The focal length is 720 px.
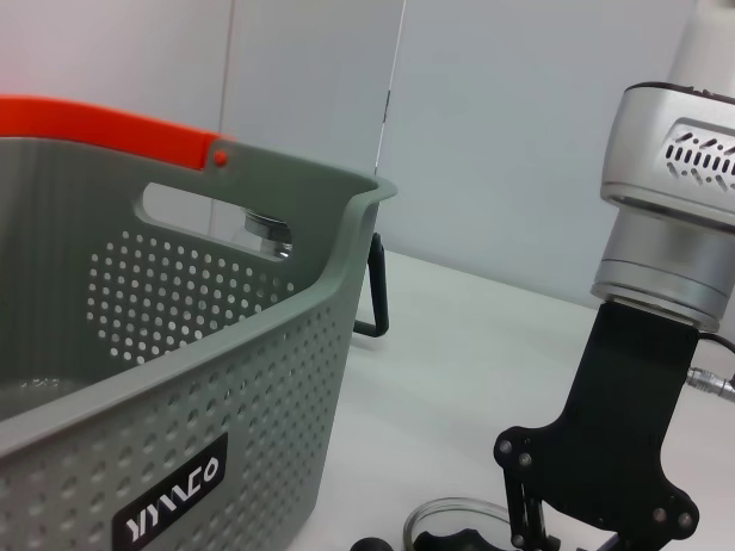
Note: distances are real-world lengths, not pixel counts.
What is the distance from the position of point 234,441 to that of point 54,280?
0.26 metres

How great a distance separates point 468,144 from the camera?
3.098 ft

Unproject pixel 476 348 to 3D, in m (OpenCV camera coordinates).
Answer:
(0.107, 0.072, 0.710)

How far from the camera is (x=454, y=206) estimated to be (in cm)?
96.9

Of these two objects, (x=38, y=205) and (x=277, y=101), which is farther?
(x=277, y=101)

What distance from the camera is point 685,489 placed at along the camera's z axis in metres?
0.52

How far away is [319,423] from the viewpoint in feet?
1.20

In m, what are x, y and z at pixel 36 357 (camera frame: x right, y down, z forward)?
(-0.219, 0.054, 0.485)

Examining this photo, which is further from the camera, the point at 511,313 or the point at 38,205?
the point at 511,313

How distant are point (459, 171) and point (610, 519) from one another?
68.3 centimetres

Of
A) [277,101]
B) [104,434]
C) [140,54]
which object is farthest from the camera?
[277,101]

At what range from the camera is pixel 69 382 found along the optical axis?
0.49 metres

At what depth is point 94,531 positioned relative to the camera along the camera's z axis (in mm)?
213

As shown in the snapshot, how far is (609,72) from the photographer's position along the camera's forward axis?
33.92 inches

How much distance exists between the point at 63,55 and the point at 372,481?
34.4cm

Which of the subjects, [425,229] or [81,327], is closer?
[81,327]

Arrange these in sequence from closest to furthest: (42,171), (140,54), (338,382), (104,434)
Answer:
(104,434), (338,382), (42,171), (140,54)

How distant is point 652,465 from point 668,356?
0.05 m

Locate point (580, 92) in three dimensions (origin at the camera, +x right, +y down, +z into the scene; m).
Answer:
(0.255, -0.220, 0.878)

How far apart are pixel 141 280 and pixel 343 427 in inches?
6.87

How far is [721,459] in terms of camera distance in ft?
1.88

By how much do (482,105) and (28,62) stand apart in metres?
0.59

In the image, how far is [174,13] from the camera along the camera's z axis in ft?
1.84
